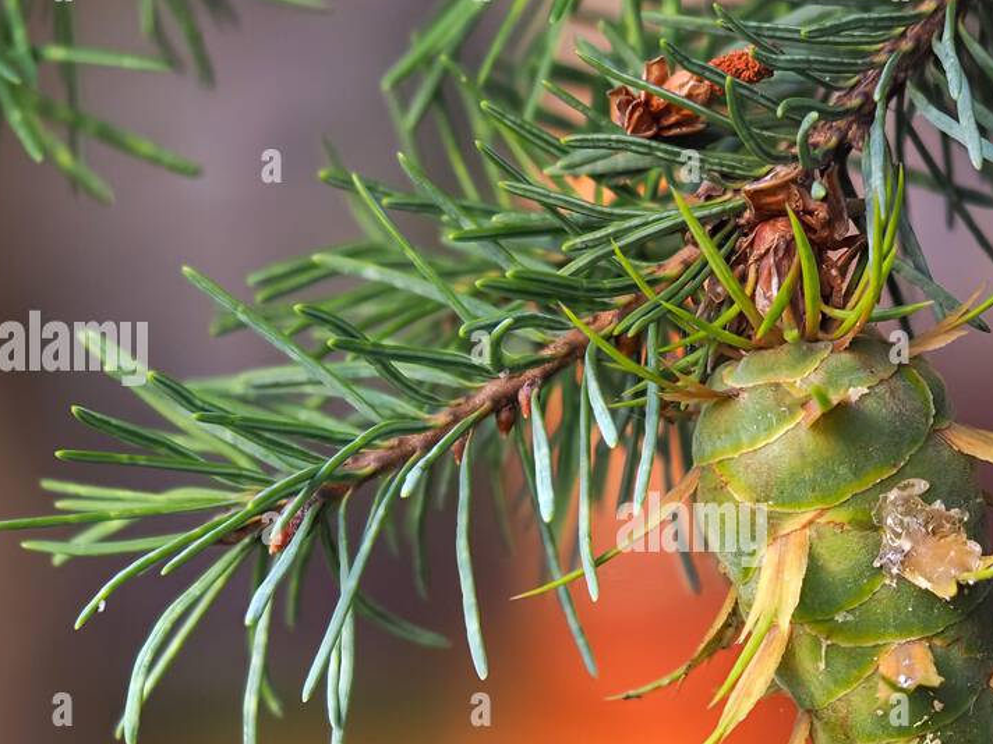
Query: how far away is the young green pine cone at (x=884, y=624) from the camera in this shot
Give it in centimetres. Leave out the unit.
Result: 20
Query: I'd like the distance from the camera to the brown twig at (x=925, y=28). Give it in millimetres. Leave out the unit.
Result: 220
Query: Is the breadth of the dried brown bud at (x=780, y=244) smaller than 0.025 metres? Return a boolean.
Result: true
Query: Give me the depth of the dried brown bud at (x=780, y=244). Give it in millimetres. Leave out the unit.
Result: 209
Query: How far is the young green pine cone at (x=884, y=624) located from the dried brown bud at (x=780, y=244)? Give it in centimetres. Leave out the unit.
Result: 4
